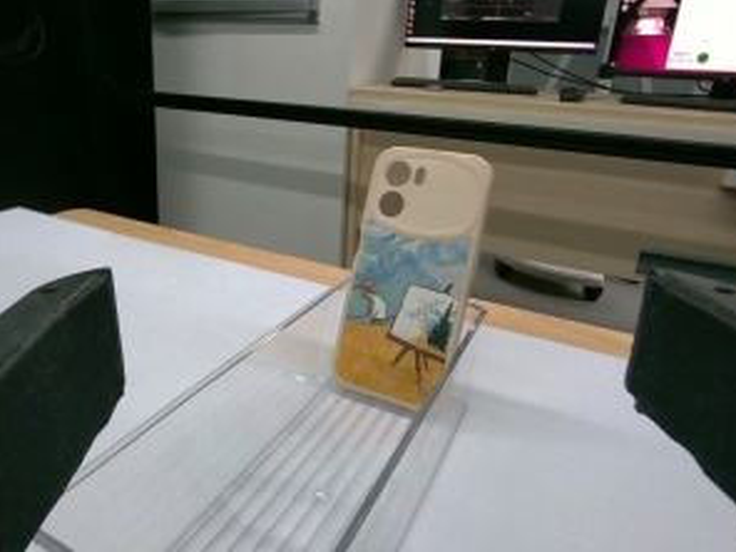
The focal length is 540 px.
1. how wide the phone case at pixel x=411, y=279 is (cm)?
7.7 cm
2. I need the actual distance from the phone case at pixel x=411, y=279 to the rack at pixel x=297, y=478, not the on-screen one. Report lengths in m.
0.141 m
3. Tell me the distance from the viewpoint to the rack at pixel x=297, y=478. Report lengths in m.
0.290 m
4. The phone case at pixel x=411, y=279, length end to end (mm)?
168 mm
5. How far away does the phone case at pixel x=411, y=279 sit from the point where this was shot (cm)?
35.2 cm
